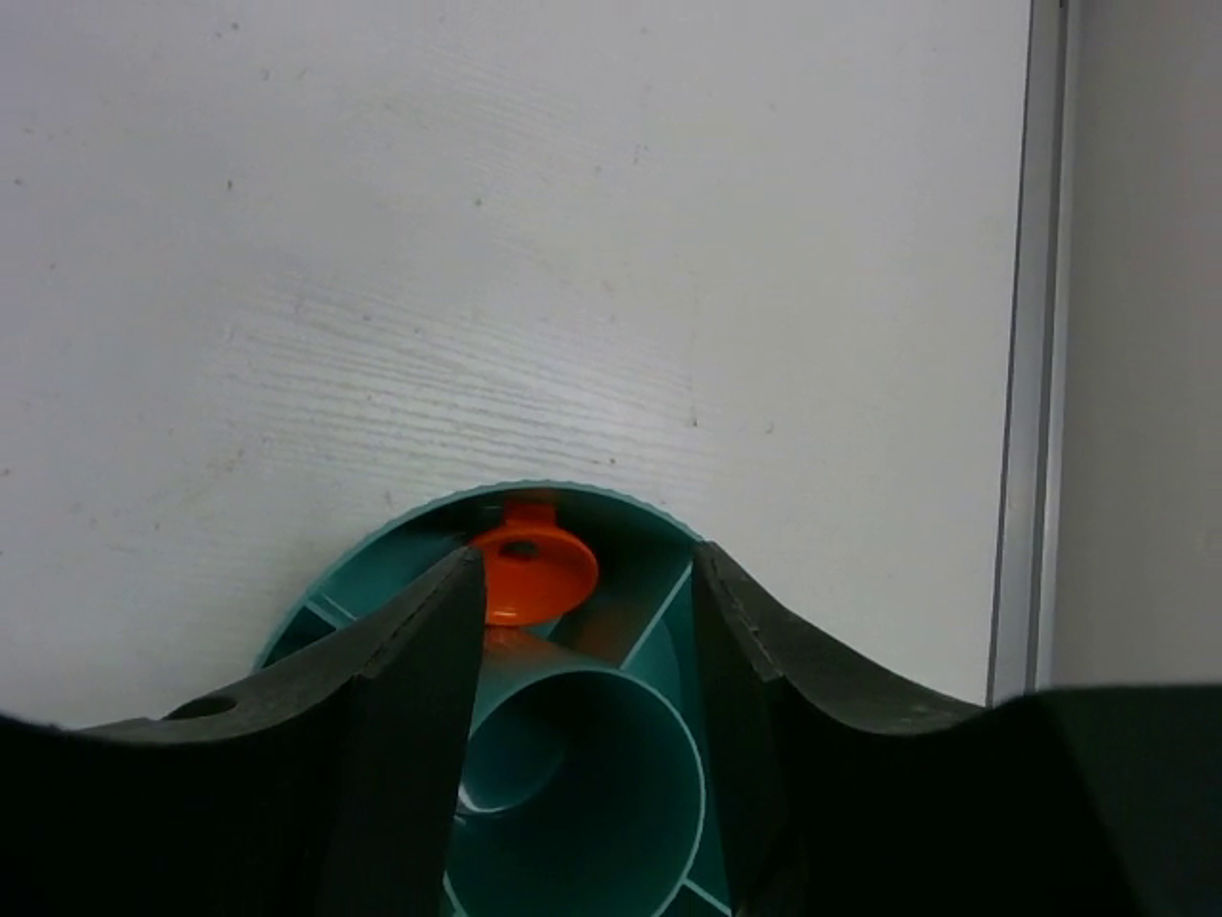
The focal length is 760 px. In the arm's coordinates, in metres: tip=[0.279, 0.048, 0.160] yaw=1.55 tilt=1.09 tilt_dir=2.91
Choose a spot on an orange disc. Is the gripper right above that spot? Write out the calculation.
Orange disc: at (541, 572)
Going straight down, the gripper lands at: (462, 578)
Error right in the picture ≈ 0.016 m
Error up in the picture ≈ 0.000 m
Picture right, in the arm's axes = (cos(yaw), sin(yaw)) = (cos(1.55), sin(1.55)) = (0.021, 1.000)
Picture up, in the arm's axes = (-sin(yaw), cos(yaw)) = (-1.000, 0.021)
Move = error right × picture right + error up × picture up = 0.016 × (0.021, 1.000) + 0.000 × (-1.000, 0.021) = (0.000, 0.016) m
Goal = tip + move = (0.279, 0.048) + (0.000, 0.016) = (0.279, 0.064) m
Length of the move = √(0.000² + 0.016²) = 0.016 m
Lined up (within 0.02 m)? 0.016 < 0.02, so yes
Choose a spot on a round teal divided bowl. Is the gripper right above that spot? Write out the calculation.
Round teal divided bowl: at (583, 812)
Going straight down, the gripper lands at: (462, 578)
Error right in the picture ≈ 0.028 m
Error up in the picture ≈ -0.071 m
Picture right, in the arm's axes = (cos(yaw), sin(yaw)) = (cos(1.55), sin(1.55)) = (0.021, 1.000)
Picture up, in the arm's axes = (-sin(yaw), cos(yaw)) = (-1.000, 0.021)
Move = error right × picture right + error up × picture up = 0.028 × (0.021, 1.000) + (-0.071) × (-1.000, 0.021) = (0.072, 0.027) m
Goal = tip + move = (0.279, 0.048) + (0.072, 0.027) = (0.351, 0.075) m
Length of the move = √(0.072² + 0.027²) = 0.077 m
Lined up (within 0.02 m)? 0.077 ≥ 0.02, so no
